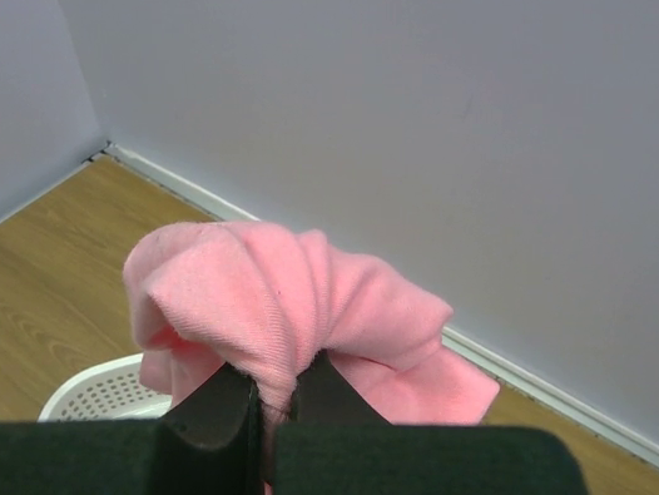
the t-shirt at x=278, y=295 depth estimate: 11.2cm
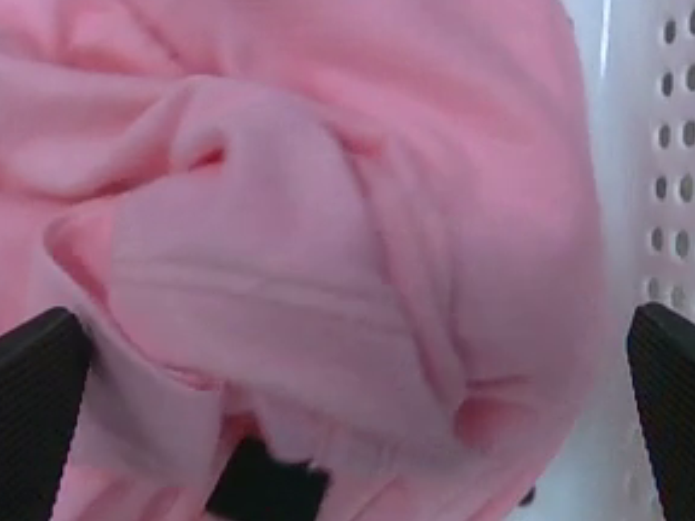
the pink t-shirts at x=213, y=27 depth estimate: 18.6cm
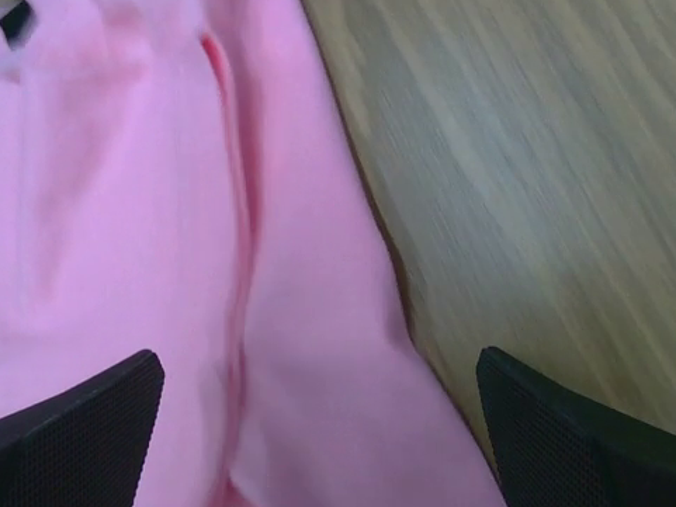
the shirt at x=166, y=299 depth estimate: 19.3cm
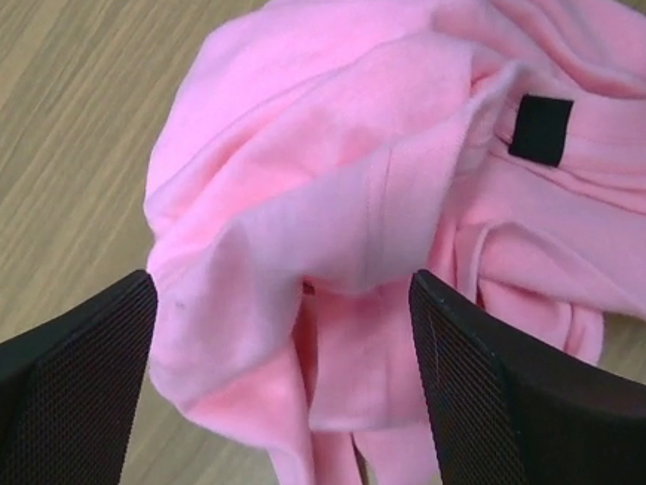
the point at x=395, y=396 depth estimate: 17.2cm
